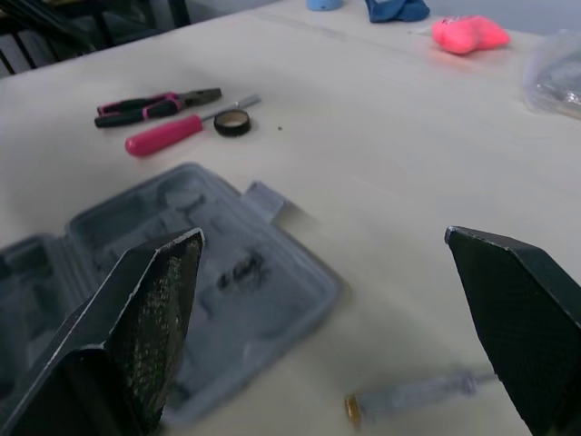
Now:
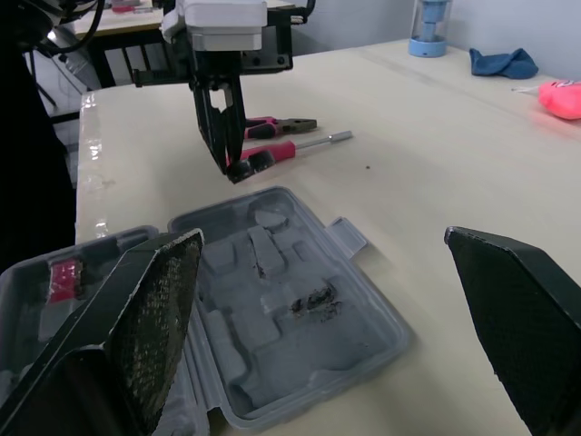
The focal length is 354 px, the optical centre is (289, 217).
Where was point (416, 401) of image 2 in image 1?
[353, 348]
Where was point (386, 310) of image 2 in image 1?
[312, 265]
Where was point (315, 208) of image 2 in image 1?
[230, 178]
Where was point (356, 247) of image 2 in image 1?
[274, 210]
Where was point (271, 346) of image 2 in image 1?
[201, 329]
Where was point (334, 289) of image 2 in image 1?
[259, 256]
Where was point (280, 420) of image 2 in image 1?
[220, 401]
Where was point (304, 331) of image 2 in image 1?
[234, 306]
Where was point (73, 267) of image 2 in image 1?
out of view
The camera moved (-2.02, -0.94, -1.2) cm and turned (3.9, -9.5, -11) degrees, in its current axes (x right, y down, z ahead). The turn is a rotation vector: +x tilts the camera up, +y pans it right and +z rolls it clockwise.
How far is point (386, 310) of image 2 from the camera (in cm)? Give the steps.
Match in image 1: (312, 265)
Lens distortion: small
Without the rotation = (312, 265) rotated by (-3.9, 9.5, 11) degrees = (360, 301)
Shift in x = 360 - 386 = -26 px
Pixels from centre = 360 - 289 = 71 px
Depth = (focal length * move right - pixels from centre * move ahead) / shift = (354 * (-2.02) - 71 * (-1.2)) / (-26) = (-715.08 - (-85.2)) / (-26) = -629.88 / (-26) = 24.2 cm
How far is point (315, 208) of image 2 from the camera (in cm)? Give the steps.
Match in image 1: (230, 178)
Lens distortion: small
Without the rotation = (230, 178) rotated by (-3.9, 9.5, 11) degrees = (295, 198)
Shift in x = 295 - 315 = -20 px
Pixels from centre = 295 - 289 = 6 px
Depth = (focal length * move right - pixels from centre * move ahead) / shift = (354 * (-2.02) - 6 * (-1.2)) / (-20) = (-715.08 - (-7.2)) / (-20) = -707.88 / (-20) = 35.4 cm
